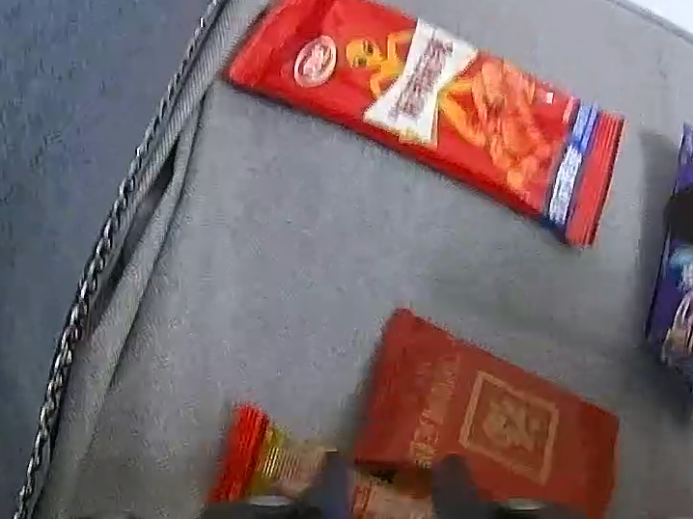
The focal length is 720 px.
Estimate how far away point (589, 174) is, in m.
0.259
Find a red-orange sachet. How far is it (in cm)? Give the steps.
Location: (338, 55)
Edge pixels: (263, 21), (608, 184)
Span in pixels = sqrt((608 - 263)^2 + (184 - 21)^2) = 382 px
Physical span ≈ 14.2 cm
Distance from the camera = focal length * physical span / span in pixels = 720 * 14.2 / 382 = 26.8 cm
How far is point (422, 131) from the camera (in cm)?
24.4
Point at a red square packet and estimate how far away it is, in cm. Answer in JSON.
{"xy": [531, 438], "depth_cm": 20.3}
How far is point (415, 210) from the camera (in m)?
0.238
